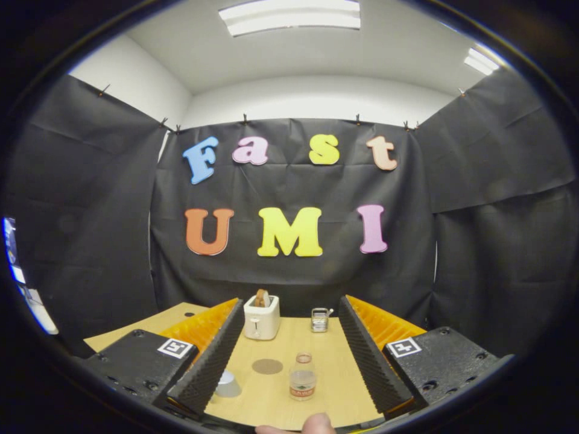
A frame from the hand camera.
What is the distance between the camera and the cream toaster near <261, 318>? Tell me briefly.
About 62.8 cm.
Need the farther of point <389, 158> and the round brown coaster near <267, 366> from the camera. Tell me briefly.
Looks like point <389, 158>.
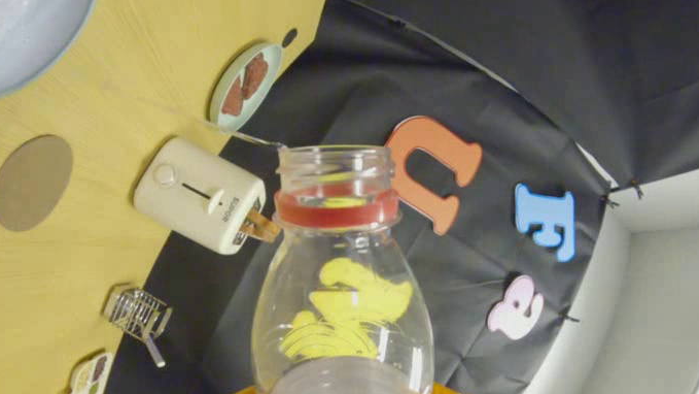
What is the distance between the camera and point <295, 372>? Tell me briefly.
About 8.2 cm.
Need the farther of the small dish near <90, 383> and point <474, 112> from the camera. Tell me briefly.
Looks like point <474, 112>.
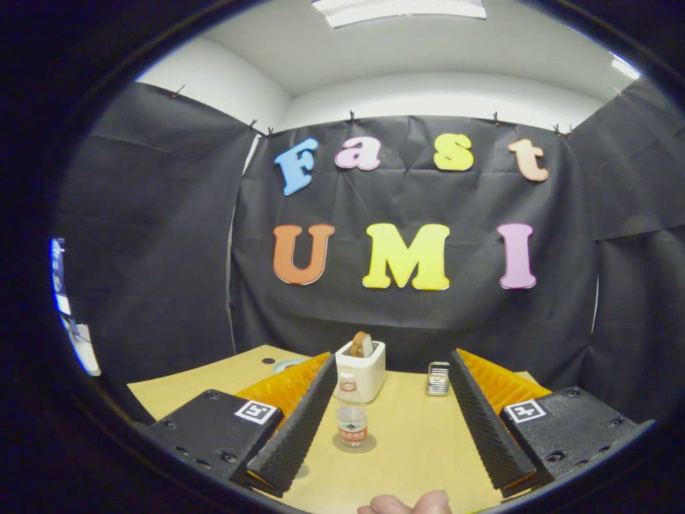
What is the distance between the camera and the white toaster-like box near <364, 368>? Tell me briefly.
About 53.7 cm.
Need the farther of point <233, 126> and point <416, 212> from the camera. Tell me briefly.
Looks like point <233, 126>.
